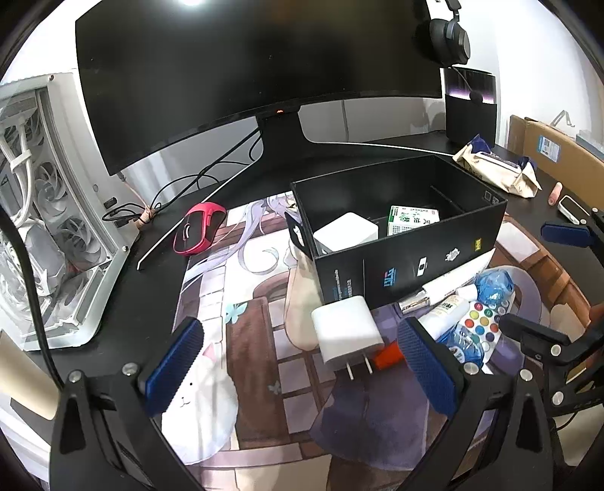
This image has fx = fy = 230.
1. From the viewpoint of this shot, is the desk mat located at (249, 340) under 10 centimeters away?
No
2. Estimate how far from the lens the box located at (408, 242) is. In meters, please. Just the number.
0.14
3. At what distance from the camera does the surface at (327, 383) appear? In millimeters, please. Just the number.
143
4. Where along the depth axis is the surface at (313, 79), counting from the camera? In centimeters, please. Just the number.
27
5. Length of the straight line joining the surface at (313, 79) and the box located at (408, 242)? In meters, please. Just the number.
0.28
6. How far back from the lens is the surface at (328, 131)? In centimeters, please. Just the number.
49
